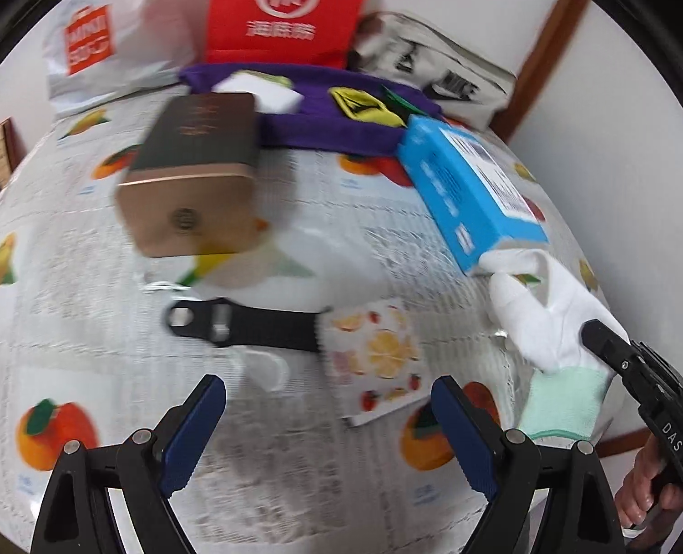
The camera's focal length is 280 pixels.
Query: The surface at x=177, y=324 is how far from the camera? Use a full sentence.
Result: The surface at x=177, y=324 is at a depth of 132 millimeters.
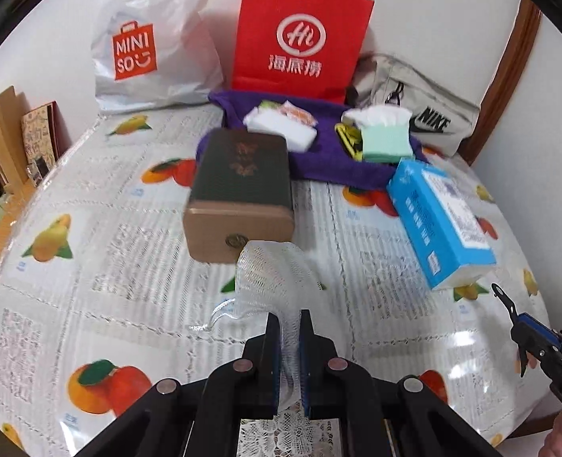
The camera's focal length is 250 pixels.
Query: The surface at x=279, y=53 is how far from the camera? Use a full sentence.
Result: The surface at x=279, y=53 is at a depth of 369 millimeters.
